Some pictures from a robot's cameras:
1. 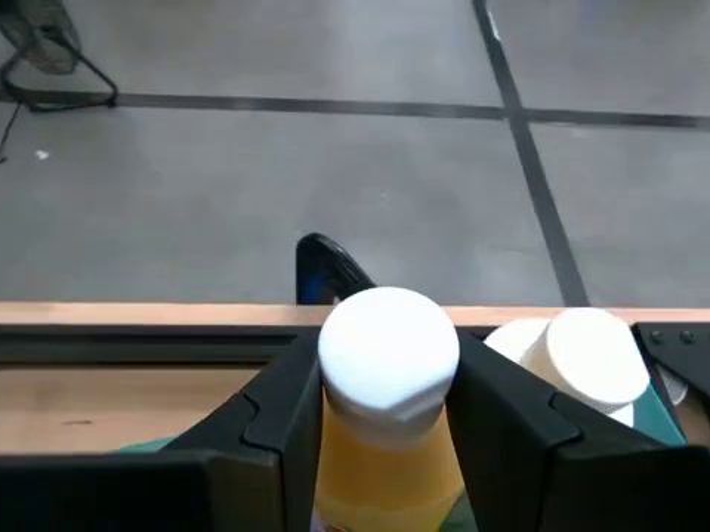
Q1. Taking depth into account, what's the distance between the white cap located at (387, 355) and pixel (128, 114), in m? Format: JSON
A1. {"answer_m": 1.8}

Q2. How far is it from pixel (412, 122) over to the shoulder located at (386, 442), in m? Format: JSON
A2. {"answer_m": 1.7}

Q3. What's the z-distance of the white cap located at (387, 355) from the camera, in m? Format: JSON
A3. {"answer_m": 0.1}

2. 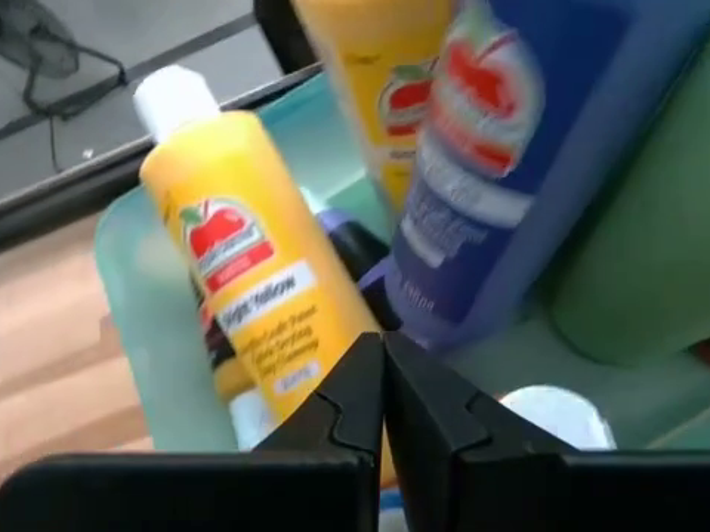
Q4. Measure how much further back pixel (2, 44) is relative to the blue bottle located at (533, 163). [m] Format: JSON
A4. {"answer_m": 1.4}

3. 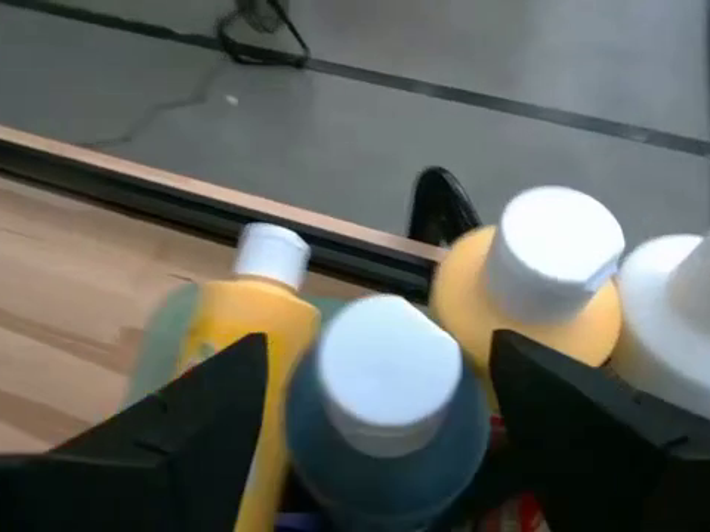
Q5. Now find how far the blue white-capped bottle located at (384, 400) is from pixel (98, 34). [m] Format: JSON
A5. {"answer_m": 2.3}

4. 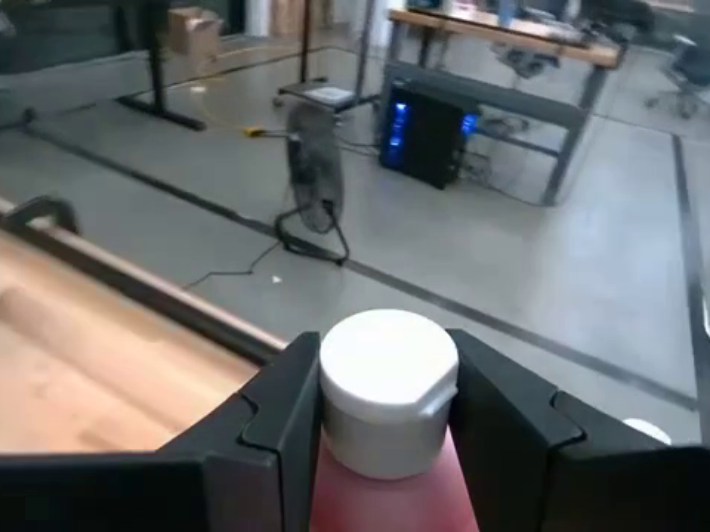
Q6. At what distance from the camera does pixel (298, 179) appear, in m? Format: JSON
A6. {"answer_m": 2.0}

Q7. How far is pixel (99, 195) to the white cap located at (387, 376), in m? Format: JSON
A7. {"answer_m": 2.6}

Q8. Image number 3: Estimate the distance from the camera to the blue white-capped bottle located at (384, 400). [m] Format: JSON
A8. {"answer_m": 0.1}

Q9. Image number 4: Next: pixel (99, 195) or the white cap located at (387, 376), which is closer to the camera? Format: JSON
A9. {"answer": "white cap located at (387, 376)"}

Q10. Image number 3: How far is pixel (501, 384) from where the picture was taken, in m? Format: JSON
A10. {"answer_m": 0.1}

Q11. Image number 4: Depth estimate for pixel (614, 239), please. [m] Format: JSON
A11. {"answer_m": 2.6}

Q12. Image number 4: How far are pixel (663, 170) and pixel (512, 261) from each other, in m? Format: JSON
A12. {"answer_m": 2.1}

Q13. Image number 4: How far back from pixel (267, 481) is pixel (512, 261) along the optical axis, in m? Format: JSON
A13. {"answer_m": 2.2}

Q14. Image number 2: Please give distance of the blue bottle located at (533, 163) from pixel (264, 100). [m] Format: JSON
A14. {"answer_m": 0.2}

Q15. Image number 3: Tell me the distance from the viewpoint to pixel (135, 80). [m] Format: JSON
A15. {"answer_m": 1.7}

